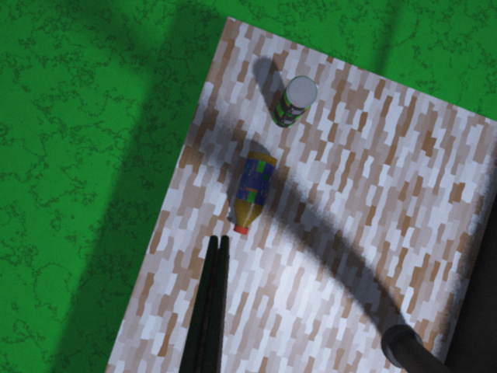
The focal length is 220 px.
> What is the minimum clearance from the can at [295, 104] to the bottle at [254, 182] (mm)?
78
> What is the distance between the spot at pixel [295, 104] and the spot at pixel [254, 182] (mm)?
157
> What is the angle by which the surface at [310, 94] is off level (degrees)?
1
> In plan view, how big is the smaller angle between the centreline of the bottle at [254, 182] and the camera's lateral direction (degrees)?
73
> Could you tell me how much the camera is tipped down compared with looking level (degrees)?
86
